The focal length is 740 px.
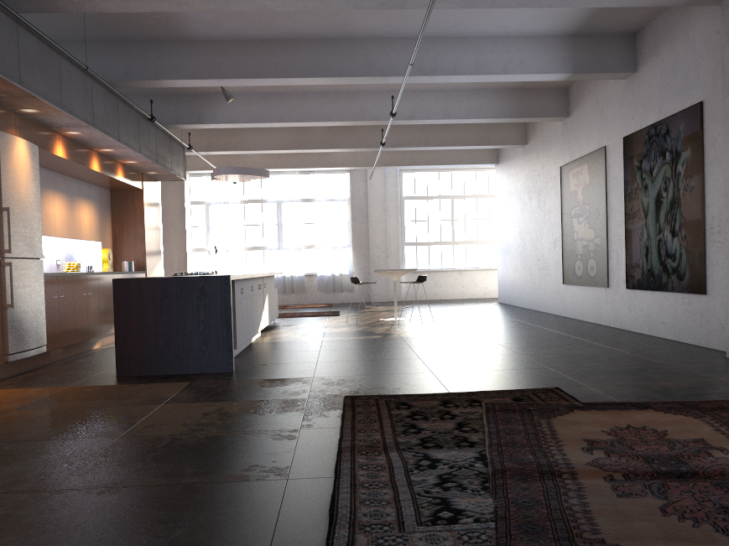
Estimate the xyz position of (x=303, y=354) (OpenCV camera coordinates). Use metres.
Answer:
(-0.71, 0.95, 8.70)

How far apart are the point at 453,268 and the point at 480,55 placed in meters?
12.1

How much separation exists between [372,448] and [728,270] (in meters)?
4.84

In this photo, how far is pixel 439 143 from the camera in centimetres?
1556

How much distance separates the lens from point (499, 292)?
18730 mm

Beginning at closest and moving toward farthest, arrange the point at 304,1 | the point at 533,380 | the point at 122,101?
1. the point at 533,380
2. the point at 304,1
3. the point at 122,101

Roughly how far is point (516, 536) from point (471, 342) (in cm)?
687

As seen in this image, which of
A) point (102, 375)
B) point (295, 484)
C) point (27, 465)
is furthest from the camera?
point (102, 375)

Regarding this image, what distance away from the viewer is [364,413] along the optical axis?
16.3 ft

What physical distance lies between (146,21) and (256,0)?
2.59 m

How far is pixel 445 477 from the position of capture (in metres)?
3.39

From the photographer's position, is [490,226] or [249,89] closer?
[249,89]

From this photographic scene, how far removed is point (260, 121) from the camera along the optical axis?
12.6 metres

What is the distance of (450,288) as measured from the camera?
21384 mm

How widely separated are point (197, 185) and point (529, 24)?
44.6 ft

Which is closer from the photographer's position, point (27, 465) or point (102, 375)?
point (27, 465)

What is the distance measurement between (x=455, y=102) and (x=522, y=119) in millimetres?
1220

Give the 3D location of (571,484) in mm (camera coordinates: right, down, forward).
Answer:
(895, 912, 3166)

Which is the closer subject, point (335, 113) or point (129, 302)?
point (129, 302)

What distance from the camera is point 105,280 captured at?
10574mm

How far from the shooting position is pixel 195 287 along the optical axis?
7.35 metres

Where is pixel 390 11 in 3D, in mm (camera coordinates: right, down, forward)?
(302, -3047, 8712)

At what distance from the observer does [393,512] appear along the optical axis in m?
2.91
